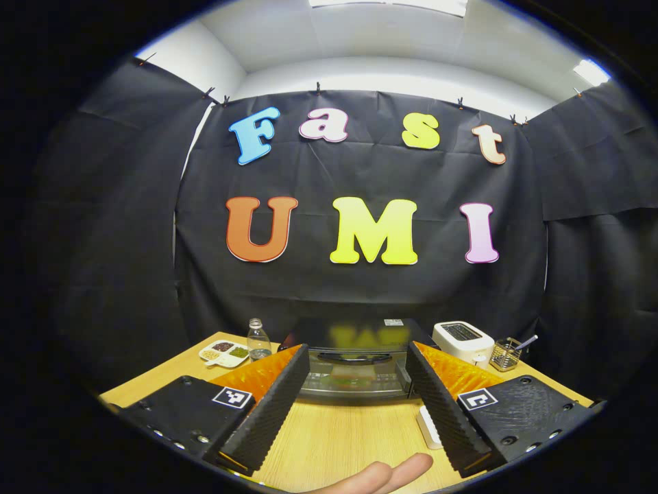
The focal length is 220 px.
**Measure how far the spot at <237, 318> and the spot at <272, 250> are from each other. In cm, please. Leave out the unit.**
35.3

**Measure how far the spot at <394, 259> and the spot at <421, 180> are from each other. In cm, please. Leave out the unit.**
40.4

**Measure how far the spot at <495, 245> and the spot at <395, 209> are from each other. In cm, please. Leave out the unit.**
47.0

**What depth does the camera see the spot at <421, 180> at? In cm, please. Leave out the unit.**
83.2

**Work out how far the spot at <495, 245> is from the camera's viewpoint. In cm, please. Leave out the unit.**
72.3

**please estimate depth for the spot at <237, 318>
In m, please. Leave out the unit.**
0.806

